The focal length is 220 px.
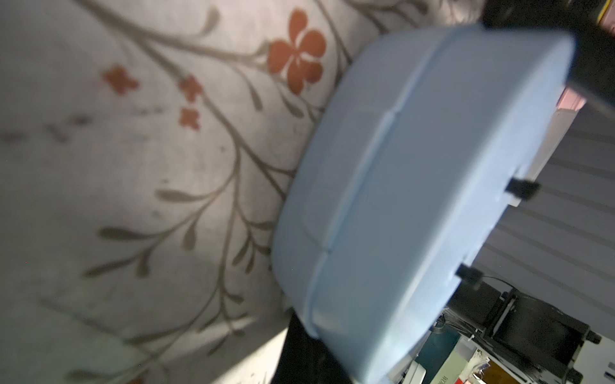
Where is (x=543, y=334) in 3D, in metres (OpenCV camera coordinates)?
(0.273, 0.154, 0.248)

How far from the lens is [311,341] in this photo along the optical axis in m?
0.070

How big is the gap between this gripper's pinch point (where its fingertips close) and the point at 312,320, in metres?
0.041

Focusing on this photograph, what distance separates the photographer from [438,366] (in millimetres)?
620

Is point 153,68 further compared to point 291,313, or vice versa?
point 291,313

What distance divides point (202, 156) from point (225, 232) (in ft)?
0.064

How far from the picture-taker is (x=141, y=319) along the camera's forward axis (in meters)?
0.049

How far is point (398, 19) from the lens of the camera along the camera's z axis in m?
0.062

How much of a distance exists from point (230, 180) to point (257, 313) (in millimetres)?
50

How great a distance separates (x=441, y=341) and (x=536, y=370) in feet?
1.515

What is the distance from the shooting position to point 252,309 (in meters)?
0.073

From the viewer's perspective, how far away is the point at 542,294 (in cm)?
48.0

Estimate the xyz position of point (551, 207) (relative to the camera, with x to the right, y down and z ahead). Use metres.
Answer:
(0.516, 0.030, 0.453)

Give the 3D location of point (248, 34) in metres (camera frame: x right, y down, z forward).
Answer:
(-0.011, -0.028, 0.040)

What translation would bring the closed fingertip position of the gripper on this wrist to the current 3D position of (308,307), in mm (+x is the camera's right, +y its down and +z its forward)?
(0, -22, -39)

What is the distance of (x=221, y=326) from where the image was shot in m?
0.066

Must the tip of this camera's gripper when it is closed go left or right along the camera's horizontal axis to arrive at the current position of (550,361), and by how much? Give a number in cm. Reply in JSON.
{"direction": "right", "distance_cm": 26.4}

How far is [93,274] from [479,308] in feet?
1.333

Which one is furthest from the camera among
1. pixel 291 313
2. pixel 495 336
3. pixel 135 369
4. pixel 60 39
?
pixel 495 336

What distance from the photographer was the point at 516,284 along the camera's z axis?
1.683 feet

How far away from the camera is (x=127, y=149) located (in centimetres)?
3.6

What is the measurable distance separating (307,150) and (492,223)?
81mm

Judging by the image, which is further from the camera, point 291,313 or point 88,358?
point 291,313

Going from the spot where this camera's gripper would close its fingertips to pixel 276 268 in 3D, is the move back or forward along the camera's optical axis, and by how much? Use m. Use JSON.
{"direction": "back", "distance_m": 0.031}

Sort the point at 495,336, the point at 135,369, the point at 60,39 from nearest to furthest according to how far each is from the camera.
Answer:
the point at 60,39 → the point at 135,369 → the point at 495,336

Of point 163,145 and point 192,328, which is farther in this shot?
point 192,328
